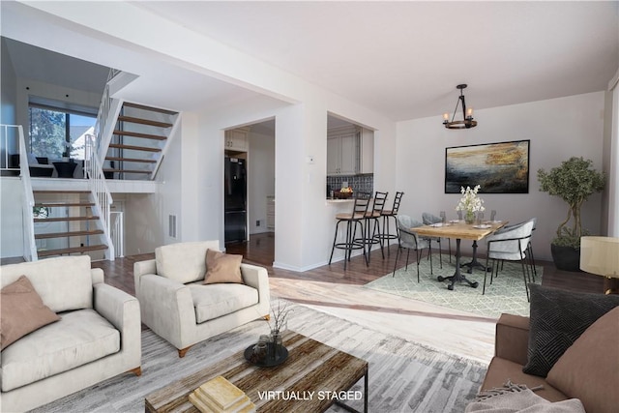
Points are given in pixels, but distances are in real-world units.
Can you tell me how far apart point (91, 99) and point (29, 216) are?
552cm

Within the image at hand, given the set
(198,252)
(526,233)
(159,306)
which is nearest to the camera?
(159,306)

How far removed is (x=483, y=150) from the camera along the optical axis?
18.6 feet

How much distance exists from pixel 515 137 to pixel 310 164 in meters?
3.73

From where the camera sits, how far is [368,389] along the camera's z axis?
1.66 m

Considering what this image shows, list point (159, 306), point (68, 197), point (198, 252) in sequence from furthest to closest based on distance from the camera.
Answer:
1. point (68, 197)
2. point (198, 252)
3. point (159, 306)

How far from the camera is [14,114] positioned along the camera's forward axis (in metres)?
6.57

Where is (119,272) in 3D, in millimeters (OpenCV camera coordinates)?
(-2590, 896, 4184)

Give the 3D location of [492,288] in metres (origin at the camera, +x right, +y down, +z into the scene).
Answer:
(2.17, 0.97, 3.64)

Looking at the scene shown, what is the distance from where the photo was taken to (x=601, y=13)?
104 inches

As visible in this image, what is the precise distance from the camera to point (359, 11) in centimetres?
264

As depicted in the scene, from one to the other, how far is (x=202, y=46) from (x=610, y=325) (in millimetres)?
3609

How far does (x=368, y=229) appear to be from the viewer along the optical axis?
212 inches

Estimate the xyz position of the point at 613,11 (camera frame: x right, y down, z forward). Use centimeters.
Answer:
(259, -166, 261)

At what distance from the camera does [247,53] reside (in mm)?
3527

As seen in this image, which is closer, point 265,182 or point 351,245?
point 351,245

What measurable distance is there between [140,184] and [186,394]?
605cm

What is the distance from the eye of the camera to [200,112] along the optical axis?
6.01 m

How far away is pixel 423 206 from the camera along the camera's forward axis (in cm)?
647

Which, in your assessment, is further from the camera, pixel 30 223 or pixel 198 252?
pixel 30 223

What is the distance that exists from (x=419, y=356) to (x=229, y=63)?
3347 millimetres

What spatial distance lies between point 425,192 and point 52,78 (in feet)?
29.1

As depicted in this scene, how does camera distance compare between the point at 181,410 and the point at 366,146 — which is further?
the point at 366,146
